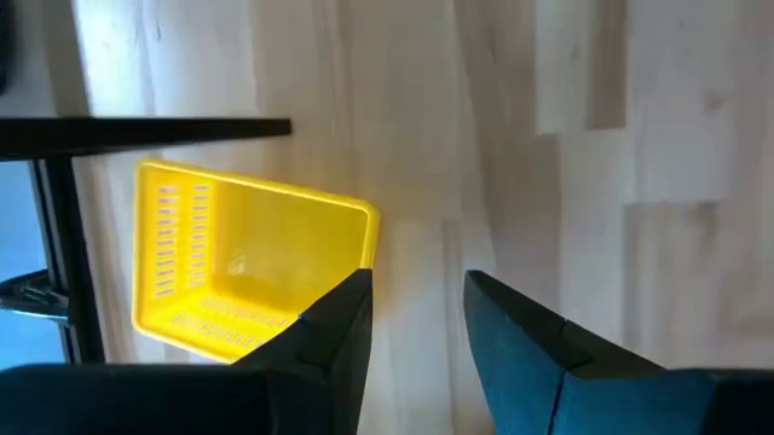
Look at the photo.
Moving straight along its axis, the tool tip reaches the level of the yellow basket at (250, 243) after 16.1 cm.
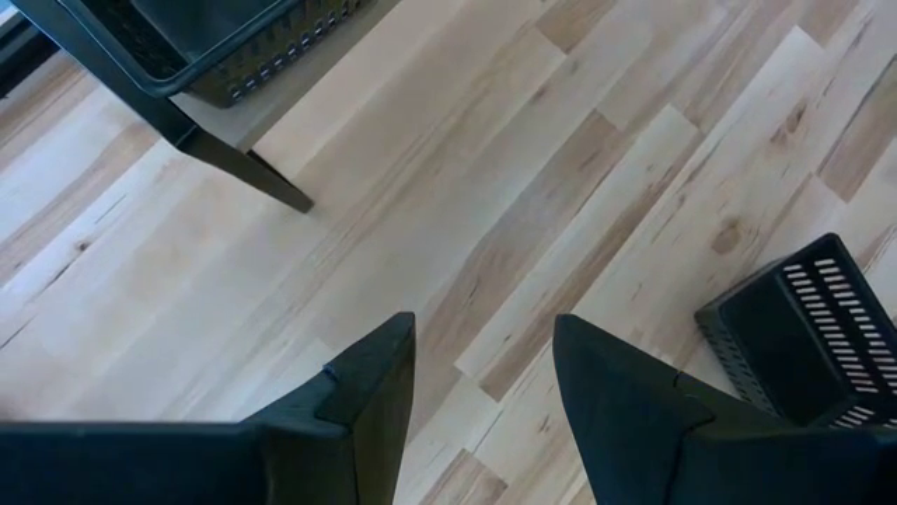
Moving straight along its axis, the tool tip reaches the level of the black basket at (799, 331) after 22.9 cm.
